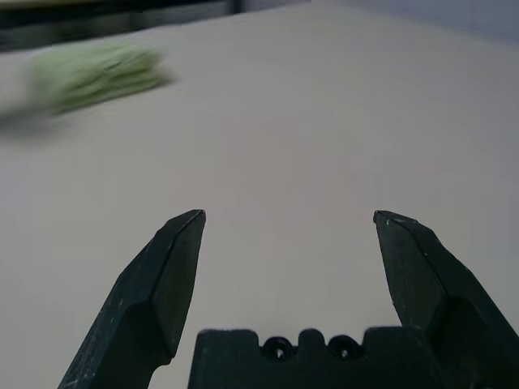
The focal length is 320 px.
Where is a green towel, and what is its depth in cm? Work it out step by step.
Position in the image: (76, 76)
Edges: (36, 85), (158, 55)
Apparent size = √((158 − 36)² + (85 − 55)²) = 126 px
Real size ≈ 19.0 cm
Distance from the camera = focal length × real size ÷ apparent size = 320 × 19.0 ÷ 126 = 48.3 cm
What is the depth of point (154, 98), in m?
0.486
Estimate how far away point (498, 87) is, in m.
0.617
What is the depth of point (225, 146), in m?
0.399
